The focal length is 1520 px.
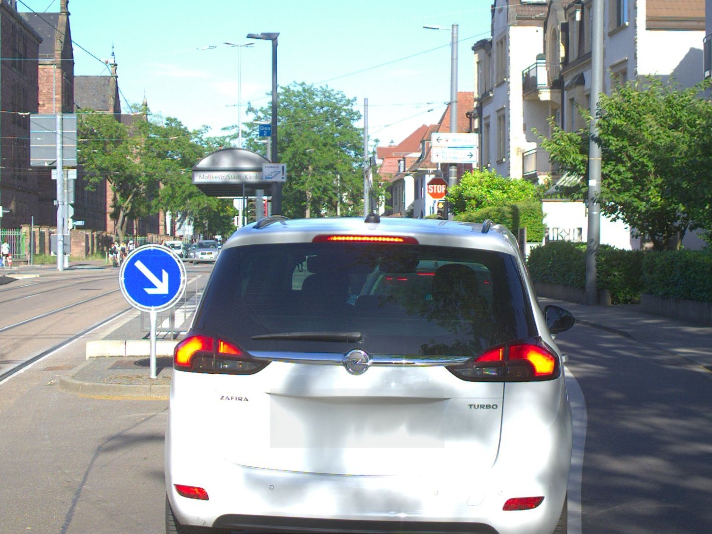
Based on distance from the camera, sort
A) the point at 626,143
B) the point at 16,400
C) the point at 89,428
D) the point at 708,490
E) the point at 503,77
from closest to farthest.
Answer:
the point at 708,490 < the point at 89,428 < the point at 16,400 < the point at 626,143 < the point at 503,77

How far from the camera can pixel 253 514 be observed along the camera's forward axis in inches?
245

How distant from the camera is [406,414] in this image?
6297mm

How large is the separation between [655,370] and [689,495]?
30.3ft

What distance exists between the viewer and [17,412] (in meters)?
13.4

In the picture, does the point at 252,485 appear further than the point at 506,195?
No

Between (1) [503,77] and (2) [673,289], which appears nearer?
(2) [673,289]

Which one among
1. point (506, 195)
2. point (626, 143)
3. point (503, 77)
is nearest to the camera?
point (626, 143)

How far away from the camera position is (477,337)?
6227mm

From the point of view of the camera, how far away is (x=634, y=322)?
27.7 meters

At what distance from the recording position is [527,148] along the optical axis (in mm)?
66898

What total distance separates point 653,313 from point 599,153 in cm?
715

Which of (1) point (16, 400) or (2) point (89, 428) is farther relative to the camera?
(1) point (16, 400)

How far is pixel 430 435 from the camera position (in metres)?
6.08

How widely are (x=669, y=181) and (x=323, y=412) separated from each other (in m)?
28.8

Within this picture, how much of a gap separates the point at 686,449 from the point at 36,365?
9.06 meters

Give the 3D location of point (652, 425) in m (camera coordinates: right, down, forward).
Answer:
(2.57, 1.36, 13.24)

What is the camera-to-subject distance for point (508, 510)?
6.20 metres

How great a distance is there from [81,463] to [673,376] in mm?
9505

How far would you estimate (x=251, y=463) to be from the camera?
634 cm

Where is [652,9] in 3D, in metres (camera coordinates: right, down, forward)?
(9.63, -8.30, 49.57)

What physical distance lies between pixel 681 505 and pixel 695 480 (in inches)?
45.2

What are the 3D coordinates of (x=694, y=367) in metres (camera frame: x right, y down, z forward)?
(4.32, 1.28, 19.49)
